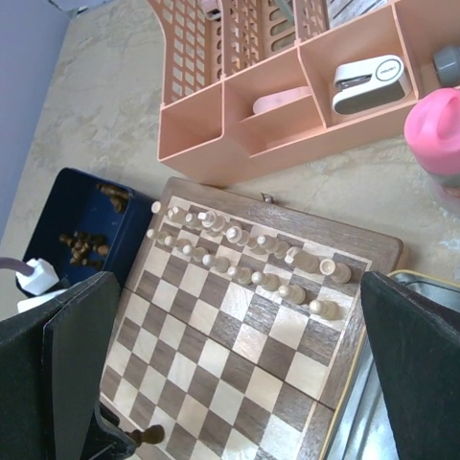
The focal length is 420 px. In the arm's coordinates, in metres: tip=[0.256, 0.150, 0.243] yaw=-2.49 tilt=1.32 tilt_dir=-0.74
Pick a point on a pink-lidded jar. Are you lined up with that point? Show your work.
Pink-lidded jar: pixel (445, 125)
Spot straight below the gripper: (411, 340)
Error right in the picture ≈ 0.067 m
Error up in the picture ≈ 0.097 m
Picture right, in the arm's axes = (cos(yaw), sin(yaw)) = (cos(-2.49), sin(-2.49)) = (-0.795, -0.606)
Picture up, in the arm's axes = (-sin(yaw), cos(yaw)) = (0.606, -0.795)
Move = error right × picture right + error up × picture up = 0.067 × (-0.795, -0.606) + 0.097 × (0.606, -0.795) = (0.006, -0.118) m
New position = tip + move = (0.256, 0.150) + (0.006, -0.118) = (0.262, 0.032) m
Length of the move = √(0.006² + (-0.118)²) = 0.118 m
Lined up (within 0.02 m)? 0.118 ≥ 0.02, so no
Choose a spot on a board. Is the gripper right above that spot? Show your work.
Board: pixel (227, 369)
Spot straight below the gripper: (411, 340)
Error right in the picture ≈ -0.160 m
Error up in the picture ≈ -0.017 m
Picture right, in the arm's axes = (cos(yaw), sin(yaw)) = (cos(-2.49), sin(-2.49)) = (-0.795, -0.606)
Picture up, in the arm's axes = (-sin(yaw), cos(yaw)) = (0.606, -0.795)
Move = error right × picture right + error up × picture up = -0.160 × (-0.795, -0.606) + (-0.017) × (0.606, -0.795) = (0.117, 0.110) m
New position = tip + move = (0.256, 0.150) + (0.117, 0.110) = (0.373, 0.260) m
Length of the move = √(0.117² + 0.110²) = 0.161 m
Lined up (within 0.02 m)? 0.161 ≥ 0.02, so no
